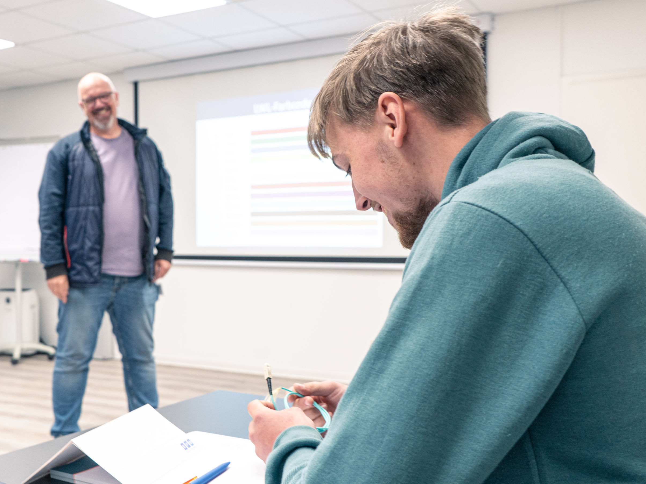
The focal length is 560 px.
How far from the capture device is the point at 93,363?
4717mm

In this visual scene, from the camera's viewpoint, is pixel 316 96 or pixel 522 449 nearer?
pixel 522 449

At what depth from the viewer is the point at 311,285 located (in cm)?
417

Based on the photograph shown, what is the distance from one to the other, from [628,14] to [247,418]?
11.0ft

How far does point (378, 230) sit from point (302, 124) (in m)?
0.97

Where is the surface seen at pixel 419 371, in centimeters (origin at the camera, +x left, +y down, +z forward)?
(-8, 11, 48)

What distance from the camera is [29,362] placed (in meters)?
4.77

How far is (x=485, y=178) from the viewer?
21.8 inches

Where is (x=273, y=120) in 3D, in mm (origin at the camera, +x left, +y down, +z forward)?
(370, -915, 4242)

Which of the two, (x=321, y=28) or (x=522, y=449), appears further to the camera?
(x=321, y=28)

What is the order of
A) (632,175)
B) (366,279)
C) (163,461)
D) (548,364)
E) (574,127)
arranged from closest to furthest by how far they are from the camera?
(548,364), (574,127), (163,461), (632,175), (366,279)

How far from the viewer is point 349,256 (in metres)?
4.06

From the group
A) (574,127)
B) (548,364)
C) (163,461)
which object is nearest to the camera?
(548,364)

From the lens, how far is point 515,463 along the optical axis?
52 cm

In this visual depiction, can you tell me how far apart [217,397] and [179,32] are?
332 cm

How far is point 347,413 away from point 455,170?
308 millimetres

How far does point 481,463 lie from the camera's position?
47cm

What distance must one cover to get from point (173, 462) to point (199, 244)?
391 centimetres

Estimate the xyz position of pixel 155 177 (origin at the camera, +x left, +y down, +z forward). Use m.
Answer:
(0.82, -0.32, 2.76)

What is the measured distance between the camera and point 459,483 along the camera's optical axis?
1.54 feet

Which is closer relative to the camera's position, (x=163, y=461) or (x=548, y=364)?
(x=548, y=364)

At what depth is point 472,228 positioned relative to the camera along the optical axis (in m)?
0.49

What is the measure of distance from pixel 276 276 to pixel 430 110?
3.64 metres
